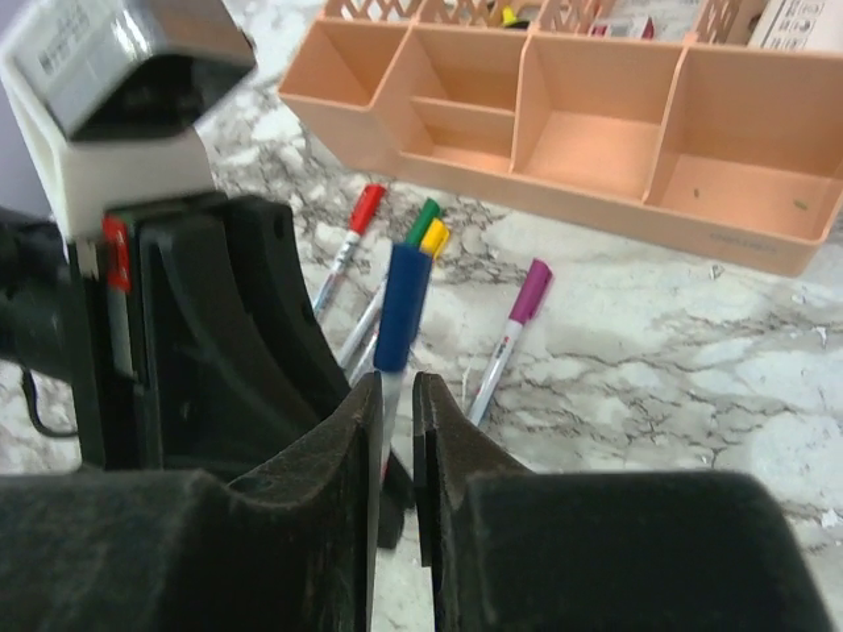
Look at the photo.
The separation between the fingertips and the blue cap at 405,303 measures 2 centimeters.
